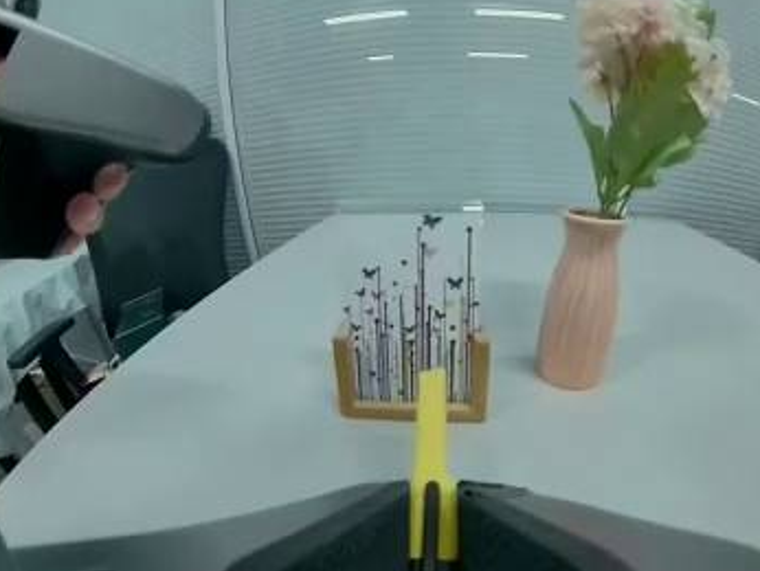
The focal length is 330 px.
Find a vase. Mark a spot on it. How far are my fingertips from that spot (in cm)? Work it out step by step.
Where the fingertips would meet: at (408, 473), depth ≈ 10.7 cm
Vase: at (572, 350), depth ≈ 23.2 cm
Ahead = object depth − fingertip depth = 23.2 − 10.7 = 12.5 cm
Right of the fingertips ≈ 11.3 cm
Down from the fingertips ≈ -2.9 cm
Distance = √(ahead² + right² + down²) = √(12.5² + 11.3² + (-2.9)²) = 17.1 cm
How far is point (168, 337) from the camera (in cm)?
33.0
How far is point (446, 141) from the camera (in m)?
0.809
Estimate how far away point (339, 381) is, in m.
0.221
